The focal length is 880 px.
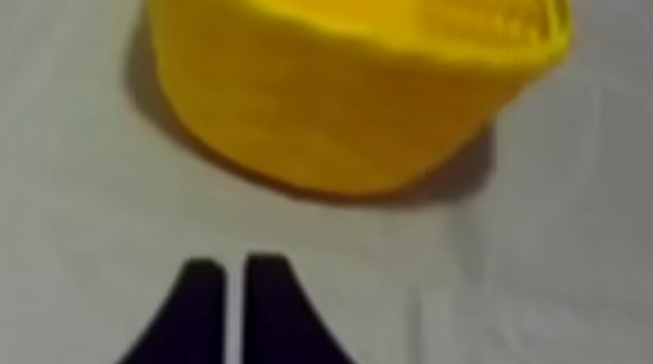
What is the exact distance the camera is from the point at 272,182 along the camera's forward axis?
391mm

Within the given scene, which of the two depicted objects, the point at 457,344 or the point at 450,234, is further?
the point at 450,234

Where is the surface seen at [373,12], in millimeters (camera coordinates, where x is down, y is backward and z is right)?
(-94, -481, 27)

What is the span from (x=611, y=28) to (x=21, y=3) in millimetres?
367

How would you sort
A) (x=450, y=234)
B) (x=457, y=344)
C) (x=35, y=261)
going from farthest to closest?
(x=450, y=234)
(x=457, y=344)
(x=35, y=261)

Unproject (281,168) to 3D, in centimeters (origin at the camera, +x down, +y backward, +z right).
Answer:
(-0.6, -37.6, -1.9)

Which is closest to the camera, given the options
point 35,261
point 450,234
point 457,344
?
point 35,261

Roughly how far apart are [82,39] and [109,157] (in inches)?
2.81

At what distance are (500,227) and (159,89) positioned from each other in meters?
0.17

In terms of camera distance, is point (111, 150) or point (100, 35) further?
point (100, 35)

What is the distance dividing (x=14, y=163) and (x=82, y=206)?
35mm

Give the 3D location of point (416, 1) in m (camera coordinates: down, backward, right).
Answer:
(-0.103, -0.493, 0.052)

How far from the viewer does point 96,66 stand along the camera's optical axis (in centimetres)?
40.0

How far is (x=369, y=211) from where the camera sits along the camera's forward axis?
0.40 m

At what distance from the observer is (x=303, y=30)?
0.30 metres

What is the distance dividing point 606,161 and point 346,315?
193mm

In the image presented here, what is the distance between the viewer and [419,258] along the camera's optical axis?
15.38 inches

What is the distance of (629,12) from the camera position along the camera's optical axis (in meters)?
0.57

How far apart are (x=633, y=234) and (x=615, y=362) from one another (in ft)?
0.27

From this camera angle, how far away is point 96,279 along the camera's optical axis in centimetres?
33.5

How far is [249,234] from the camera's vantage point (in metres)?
0.37

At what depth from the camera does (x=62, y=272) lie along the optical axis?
0.33 meters
